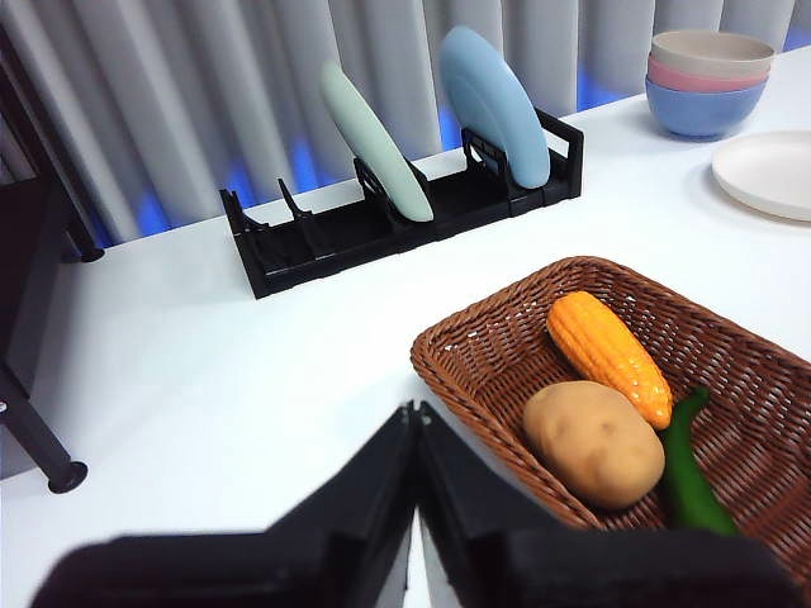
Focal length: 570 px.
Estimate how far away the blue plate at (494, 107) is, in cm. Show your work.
Actual span ≈ 19.3 cm
Edge pixels: (444, 37), (545, 183)
Span in the image = √((545 - 444)² + (183 - 37)²) = 178 px
Depth = focal length × actual span / span in the image = 570 × 19.3 / 178 = 61.8 cm
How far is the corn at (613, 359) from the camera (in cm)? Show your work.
Actual span ≈ 11.9 cm
Edge pixels: (555, 301), (669, 415)
Span in the image = √((669 - 555)² + (415 - 301)²) = 161 px
Depth = focal length × actual span / span in the image = 570 × 11.9 / 161 = 42.1 cm
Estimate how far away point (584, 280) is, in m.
0.479
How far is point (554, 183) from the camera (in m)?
0.686
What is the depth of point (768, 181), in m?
0.660
